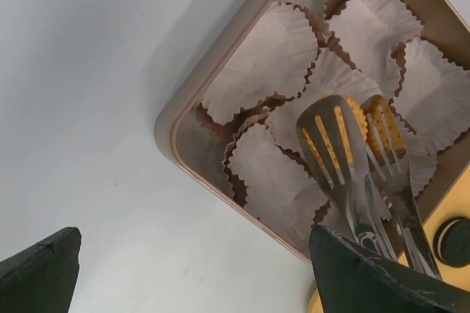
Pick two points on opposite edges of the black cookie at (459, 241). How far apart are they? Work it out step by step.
Physical size ~ 4.5 cm
Edge pixels: (451, 266), (467, 218)
Apparent size = sqrt((467 - 451)**2 + (266 - 218)**2) = 51 px
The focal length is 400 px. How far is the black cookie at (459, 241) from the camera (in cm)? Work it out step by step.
Depth = focal length * physical size / apparent size = 400 * 4.5 / 51 = 35.3 cm
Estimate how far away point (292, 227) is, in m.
0.28
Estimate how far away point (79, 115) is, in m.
0.26
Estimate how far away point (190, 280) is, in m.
0.30
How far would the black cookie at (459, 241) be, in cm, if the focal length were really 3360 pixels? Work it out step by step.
Depth = focal length * physical size / apparent size = 3360 * 4.5 / 51 = 296.5 cm
